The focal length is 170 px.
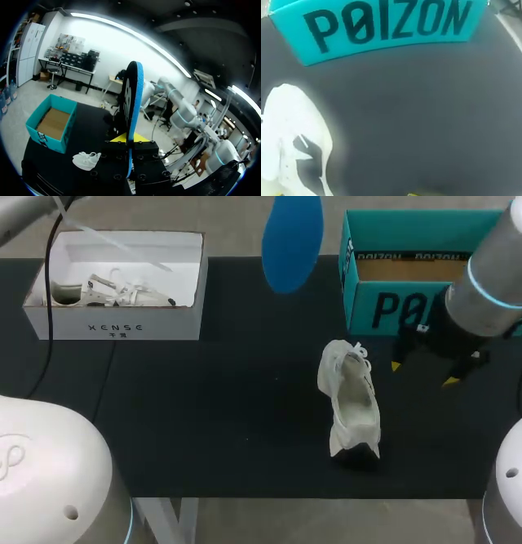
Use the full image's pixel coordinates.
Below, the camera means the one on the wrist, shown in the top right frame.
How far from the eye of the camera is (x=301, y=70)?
1.048 ft

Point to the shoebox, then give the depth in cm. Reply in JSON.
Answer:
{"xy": [385, 14], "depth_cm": 27.0}

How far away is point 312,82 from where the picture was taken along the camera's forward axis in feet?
1.013

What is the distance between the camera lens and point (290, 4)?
0.619 feet

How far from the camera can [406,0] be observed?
249mm

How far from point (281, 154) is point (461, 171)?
0.949ft

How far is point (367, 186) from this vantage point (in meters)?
0.243

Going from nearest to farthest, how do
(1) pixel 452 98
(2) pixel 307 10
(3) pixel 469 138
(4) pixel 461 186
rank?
1. (2) pixel 307 10
2. (4) pixel 461 186
3. (3) pixel 469 138
4. (1) pixel 452 98

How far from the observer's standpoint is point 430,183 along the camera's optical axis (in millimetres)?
253

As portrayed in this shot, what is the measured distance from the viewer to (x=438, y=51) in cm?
36.0

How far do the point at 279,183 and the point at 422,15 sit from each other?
34.6cm

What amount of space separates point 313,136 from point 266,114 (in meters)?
0.085

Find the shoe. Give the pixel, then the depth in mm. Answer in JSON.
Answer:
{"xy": [294, 174], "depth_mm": 158}

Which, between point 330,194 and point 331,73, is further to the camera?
point 331,73

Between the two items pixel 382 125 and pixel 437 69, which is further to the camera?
pixel 437 69

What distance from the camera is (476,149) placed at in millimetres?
283

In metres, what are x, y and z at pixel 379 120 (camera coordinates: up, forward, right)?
(-0.039, 0.287, -0.020)

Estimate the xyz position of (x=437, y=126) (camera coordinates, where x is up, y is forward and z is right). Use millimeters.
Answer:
(-46, 292, 85)

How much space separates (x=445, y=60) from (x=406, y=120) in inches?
6.49
